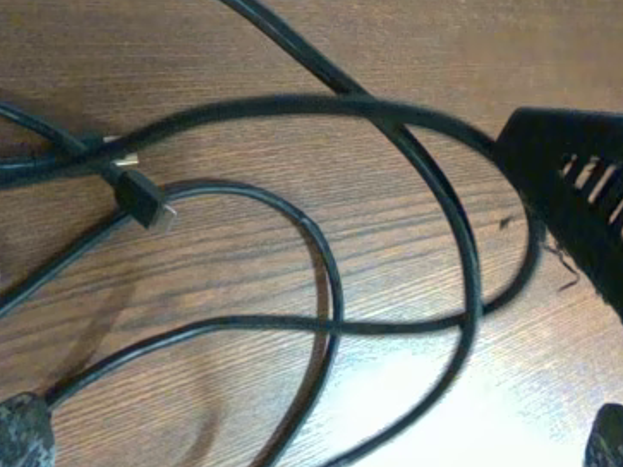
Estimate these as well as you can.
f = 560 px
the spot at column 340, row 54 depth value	30.8 centimeters
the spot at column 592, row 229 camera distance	12.5 centimeters
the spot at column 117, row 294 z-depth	23.4 centimeters
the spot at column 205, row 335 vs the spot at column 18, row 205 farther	the spot at column 205, row 335
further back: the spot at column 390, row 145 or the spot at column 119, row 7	the spot at column 390, row 145
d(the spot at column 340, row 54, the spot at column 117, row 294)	17.4 centimeters
